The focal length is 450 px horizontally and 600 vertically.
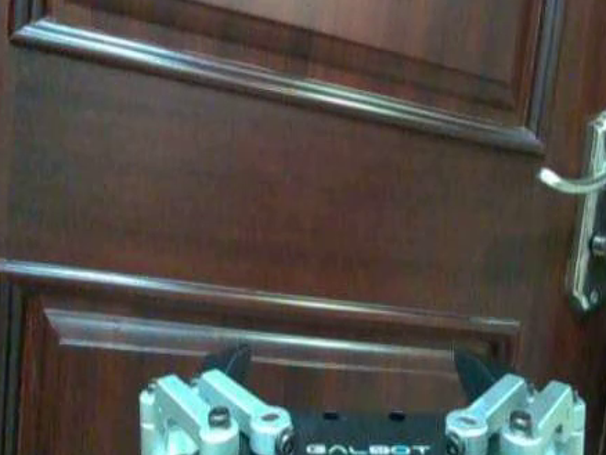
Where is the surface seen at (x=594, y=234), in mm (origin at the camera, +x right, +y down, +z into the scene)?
(290, 5, 428)

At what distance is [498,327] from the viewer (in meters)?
0.44

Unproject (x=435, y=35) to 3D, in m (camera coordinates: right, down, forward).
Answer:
(0.118, -0.128, 0.389)

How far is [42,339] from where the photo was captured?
35.9 cm

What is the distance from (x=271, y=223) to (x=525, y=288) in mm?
260

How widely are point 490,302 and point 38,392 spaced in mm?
400

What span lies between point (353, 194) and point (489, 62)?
157 mm

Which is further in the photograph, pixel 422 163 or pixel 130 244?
pixel 422 163

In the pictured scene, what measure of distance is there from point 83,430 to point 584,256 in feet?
1.55

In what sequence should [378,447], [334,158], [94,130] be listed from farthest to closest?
[334,158] > [94,130] > [378,447]

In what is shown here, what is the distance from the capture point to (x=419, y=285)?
420 millimetres

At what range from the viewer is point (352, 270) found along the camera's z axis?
1.330 ft

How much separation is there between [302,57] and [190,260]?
156 millimetres

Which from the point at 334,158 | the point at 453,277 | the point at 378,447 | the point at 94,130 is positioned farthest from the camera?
the point at 453,277

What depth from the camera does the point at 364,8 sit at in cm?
37.5

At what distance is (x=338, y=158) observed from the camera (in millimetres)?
388

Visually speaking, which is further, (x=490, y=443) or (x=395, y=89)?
(x=395, y=89)

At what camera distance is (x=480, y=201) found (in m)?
0.42

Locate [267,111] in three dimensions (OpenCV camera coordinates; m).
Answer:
(-0.029, -0.072, 0.372)

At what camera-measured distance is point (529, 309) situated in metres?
0.44

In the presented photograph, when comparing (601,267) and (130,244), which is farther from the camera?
(601,267)

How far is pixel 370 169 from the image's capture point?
0.40 meters

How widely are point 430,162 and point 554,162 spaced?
13.1cm
